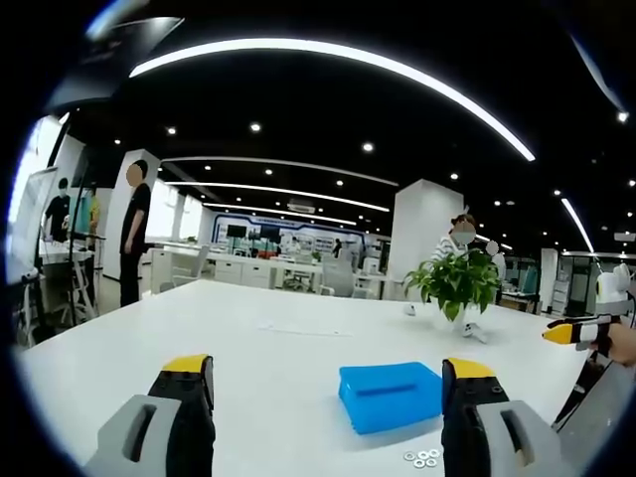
the surface at <255, 380> depth value (centimetres):
31
the surface at <204, 228> z distance from camera (centimetres):
510
farther object (the surface at <366, 157> | the surface at <472, 321>):
surface at <366, 157>
the surface at <194, 283> depth (centimetres):
90
the surface at <227, 423> distance from viewpoint (centimetres):
19
